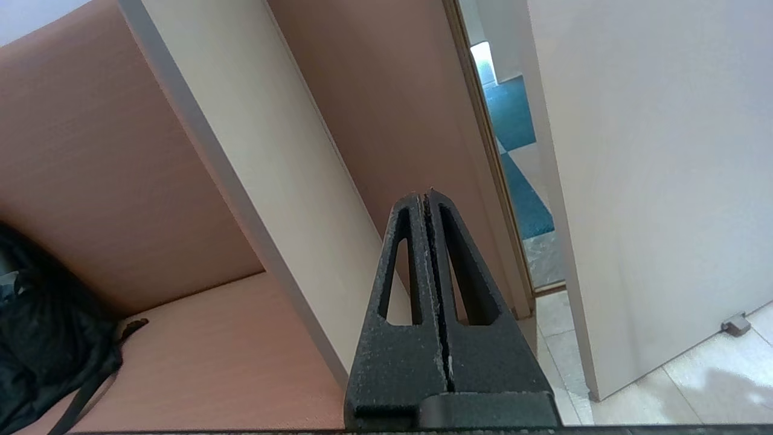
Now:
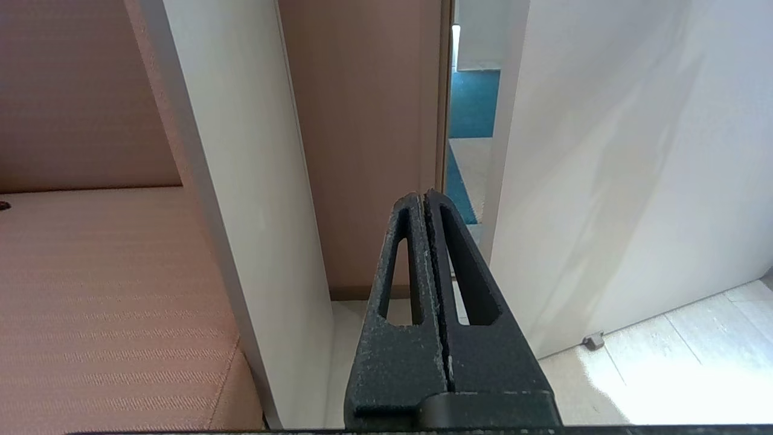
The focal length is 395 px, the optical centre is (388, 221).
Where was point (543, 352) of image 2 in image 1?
[675, 349]
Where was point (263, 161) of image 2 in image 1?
[329, 230]
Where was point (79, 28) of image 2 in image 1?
[166, 164]
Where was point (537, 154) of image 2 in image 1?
[590, 146]
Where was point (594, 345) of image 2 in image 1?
[738, 330]
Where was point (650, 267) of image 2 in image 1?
out of view
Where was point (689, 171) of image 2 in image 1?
out of view
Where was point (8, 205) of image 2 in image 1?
[147, 320]
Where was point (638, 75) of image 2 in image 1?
[676, 32]
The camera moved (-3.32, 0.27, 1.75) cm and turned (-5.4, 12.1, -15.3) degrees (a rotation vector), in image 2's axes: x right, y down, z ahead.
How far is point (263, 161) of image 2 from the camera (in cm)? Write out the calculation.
In image 1: (329, 230)
Lens distortion: small
Corrected for the turn = (329, 230) rotated by (5.4, -12.1, 15.3) degrees = (245, 164)
Disparity in x = 245 − 263 = -18 px
Pixels from centre = 245 − 388 = -143 px
Depth = (focal length × move right − pixels from centre × move ahead) / disparity = (395 × (-3.32) − (-143) × 1.75) / (-18) = (-1311.4 − (-250.25)) / (-18) = -1061.15 / (-18) = 59.0 cm
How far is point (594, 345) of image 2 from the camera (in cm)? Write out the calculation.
In image 1: (738, 330)
Lens distortion: small
Corrected for the turn = (738, 330) rotated by (5.4, -12.1, 15.3) degrees = (577, 344)
Disparity in x = 577 − 594 = -17 px
Pixels from centre = 577 − 388 = 189 px
Depth = (focal length × move right − pixels from centre × move ahead) / disparity = (395 × (-3.32) − 189 × 1.75) / (-17) = (-1311.4 − 330.75) / (-17) = -1642.15 / (-17) = 96.6 cm
